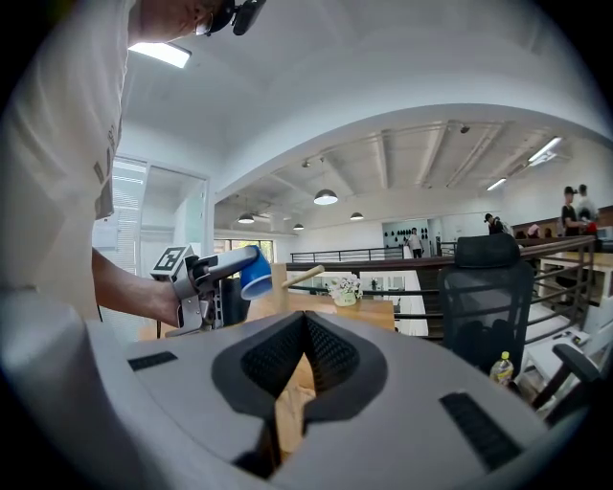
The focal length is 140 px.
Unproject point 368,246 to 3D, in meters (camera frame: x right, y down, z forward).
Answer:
(2.895, 0.172, 6.521)

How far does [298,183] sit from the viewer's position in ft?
16.486

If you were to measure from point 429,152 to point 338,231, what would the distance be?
4977mm

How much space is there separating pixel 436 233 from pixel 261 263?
8.178 m

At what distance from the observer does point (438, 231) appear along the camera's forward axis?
5455mm

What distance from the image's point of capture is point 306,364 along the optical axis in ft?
1.240

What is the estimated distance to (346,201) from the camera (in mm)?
6632

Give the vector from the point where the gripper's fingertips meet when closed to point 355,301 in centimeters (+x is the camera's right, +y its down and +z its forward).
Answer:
(30.9, 31.5, 72.6)

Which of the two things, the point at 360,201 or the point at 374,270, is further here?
the point at 360,201

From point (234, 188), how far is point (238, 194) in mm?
3419

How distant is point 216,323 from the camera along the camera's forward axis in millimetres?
192

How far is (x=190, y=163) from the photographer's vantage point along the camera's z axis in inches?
67.81

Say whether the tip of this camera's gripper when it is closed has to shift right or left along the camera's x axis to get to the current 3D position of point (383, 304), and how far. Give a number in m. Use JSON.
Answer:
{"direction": "right", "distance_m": 0.450}

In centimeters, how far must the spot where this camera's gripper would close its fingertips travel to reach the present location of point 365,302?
85.7

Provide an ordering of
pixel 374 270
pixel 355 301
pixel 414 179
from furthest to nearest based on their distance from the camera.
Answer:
pixel 414 179
pixel 374 270
pixel 355 301

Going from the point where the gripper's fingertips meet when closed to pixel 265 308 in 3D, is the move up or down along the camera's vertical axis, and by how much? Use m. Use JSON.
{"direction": "down", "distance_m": 0.363}

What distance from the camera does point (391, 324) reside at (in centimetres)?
53.0

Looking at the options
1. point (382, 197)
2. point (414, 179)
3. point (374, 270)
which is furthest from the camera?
point (382, 197)

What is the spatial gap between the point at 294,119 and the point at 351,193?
5.262 m

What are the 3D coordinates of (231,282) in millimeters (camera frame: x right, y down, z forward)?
(-133, 70, 231)

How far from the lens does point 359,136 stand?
1.184 m

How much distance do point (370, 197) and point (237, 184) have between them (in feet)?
19.852

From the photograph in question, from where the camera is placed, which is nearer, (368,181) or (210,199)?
(210,199)

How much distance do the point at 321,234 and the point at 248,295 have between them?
7.365 m

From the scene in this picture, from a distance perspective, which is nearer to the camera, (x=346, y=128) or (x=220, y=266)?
(x=220, y=266)

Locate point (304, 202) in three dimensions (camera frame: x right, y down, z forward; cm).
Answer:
(-14.2, -187.7, 652.9)

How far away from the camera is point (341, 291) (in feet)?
2.536
